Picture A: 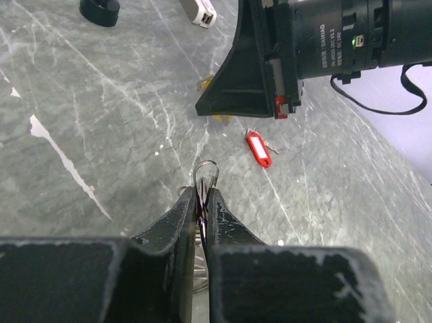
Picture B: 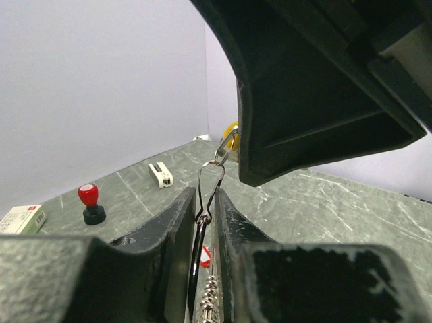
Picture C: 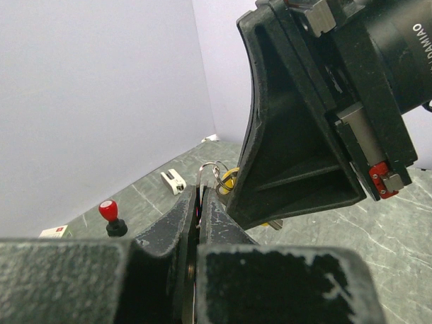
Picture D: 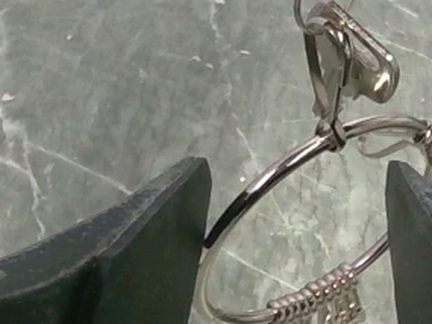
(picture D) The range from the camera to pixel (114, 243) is 10 centimeters.
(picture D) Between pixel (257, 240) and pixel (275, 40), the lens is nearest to pixel (257, 240).
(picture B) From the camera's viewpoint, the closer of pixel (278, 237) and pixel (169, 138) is pixel (278, 237).
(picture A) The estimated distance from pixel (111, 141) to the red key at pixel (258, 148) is 17 centimeters.
